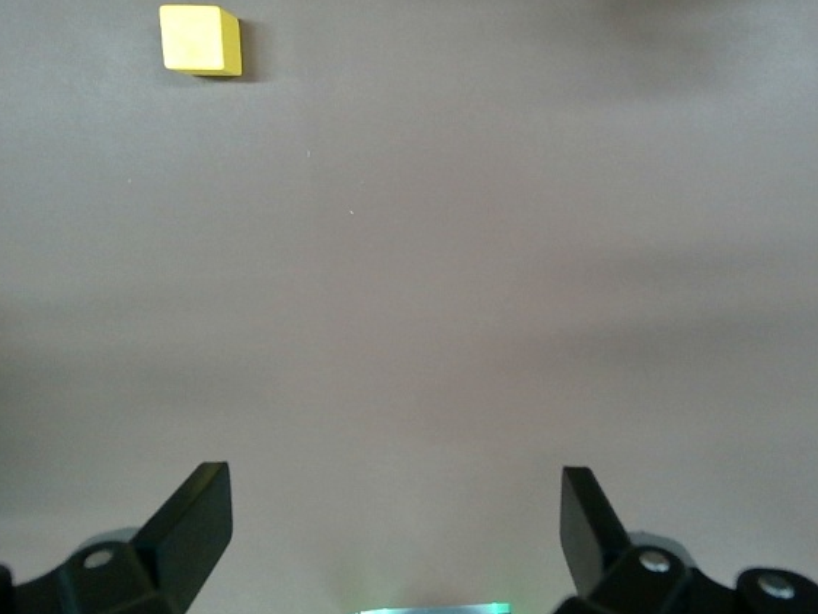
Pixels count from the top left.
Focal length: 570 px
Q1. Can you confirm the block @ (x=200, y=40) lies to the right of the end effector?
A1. No.

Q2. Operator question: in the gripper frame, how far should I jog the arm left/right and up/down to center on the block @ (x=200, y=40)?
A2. Left: 7.1 in, up: 8.5 in.

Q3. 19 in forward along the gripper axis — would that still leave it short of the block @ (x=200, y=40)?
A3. No.

